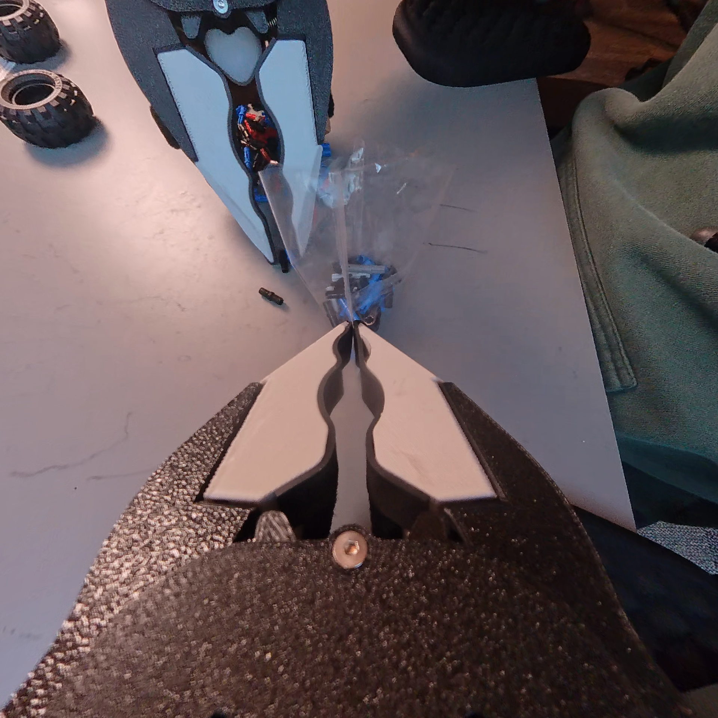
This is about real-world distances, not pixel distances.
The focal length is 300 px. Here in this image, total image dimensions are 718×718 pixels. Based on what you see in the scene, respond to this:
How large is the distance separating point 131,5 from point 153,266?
0.394ft

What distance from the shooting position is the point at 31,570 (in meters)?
0.140

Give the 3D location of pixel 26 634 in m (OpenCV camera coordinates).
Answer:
(-0.146, 0.120, 0.132)

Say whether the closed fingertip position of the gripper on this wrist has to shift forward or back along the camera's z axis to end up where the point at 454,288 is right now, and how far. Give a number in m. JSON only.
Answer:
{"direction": "forward", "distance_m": 0.051}

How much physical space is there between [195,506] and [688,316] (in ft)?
0.813

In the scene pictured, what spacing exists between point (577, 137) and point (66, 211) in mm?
380

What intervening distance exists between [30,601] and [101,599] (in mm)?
154

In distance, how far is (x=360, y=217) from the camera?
0.208 m

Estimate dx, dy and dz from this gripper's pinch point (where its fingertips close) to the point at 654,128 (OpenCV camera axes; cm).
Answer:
(18.6, -13.1, 3.7)

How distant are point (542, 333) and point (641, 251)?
71 millimetres

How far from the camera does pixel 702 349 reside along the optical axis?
0.542ft

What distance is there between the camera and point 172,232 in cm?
20.8

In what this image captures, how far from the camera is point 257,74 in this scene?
5.71 inches

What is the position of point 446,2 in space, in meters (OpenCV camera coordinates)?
(0.083, -0.339, 0.286)

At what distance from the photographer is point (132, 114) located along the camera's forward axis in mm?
244

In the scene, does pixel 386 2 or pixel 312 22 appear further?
pixel 386 2

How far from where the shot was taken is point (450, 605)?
46 mm

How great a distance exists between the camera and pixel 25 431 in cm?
16.0

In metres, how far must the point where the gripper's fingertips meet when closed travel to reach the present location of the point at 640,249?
0.179

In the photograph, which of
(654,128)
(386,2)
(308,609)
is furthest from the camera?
(386,2)

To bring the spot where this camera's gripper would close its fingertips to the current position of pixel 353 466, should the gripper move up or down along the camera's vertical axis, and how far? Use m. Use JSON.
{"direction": "down", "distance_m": 0.072}

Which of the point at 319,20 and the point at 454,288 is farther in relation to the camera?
the point at 454,288

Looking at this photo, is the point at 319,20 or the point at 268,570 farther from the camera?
the point at 319,20

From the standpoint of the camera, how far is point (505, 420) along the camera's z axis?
0.175 m

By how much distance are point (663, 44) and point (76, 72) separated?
2.684 metres

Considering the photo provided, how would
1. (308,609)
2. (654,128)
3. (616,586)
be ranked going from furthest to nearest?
(654,128)
(616,586)
(308,609)

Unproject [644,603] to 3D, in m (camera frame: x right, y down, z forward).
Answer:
(0.123, 0.105, 0.130)
